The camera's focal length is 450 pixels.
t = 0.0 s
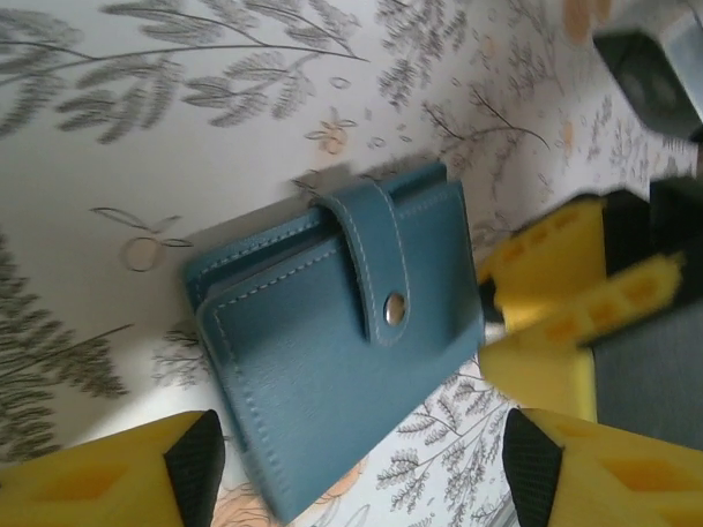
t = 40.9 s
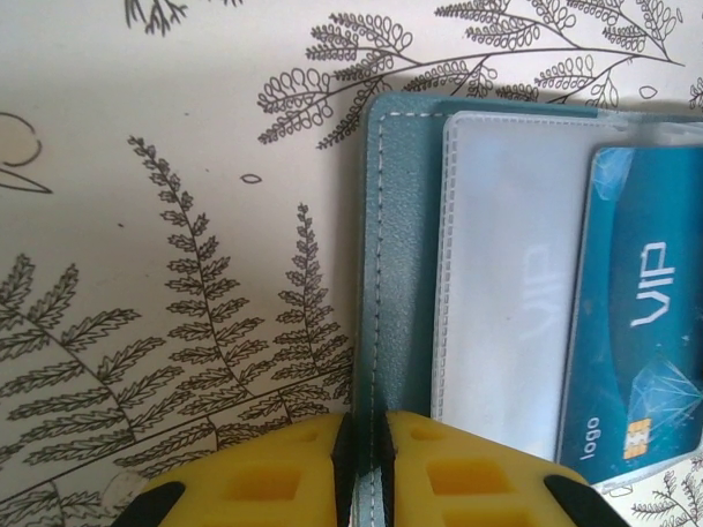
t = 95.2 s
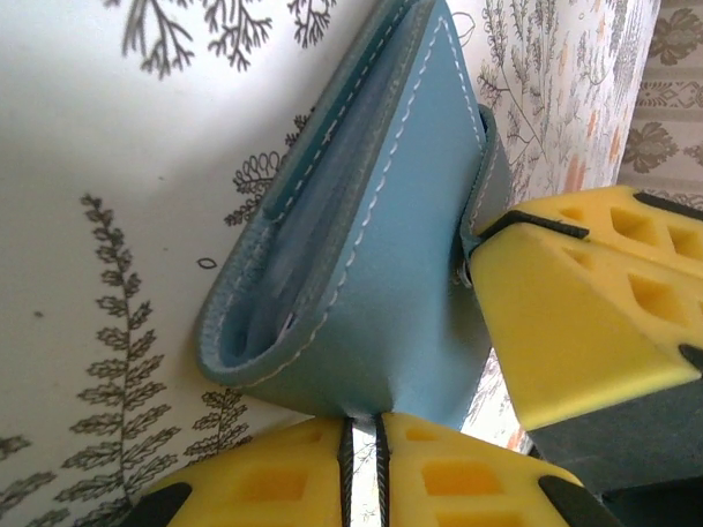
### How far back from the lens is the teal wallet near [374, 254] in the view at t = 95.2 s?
6.9 centimetres

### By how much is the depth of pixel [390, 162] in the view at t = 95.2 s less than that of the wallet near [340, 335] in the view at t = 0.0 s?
5.8 centimetres

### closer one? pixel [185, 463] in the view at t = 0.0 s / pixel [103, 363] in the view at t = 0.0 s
pixel [185, 463] in the view at t = 0.0 s

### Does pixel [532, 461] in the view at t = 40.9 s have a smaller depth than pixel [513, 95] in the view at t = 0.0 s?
yes

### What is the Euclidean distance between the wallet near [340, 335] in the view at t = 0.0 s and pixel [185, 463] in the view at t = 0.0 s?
5.8 centimetres

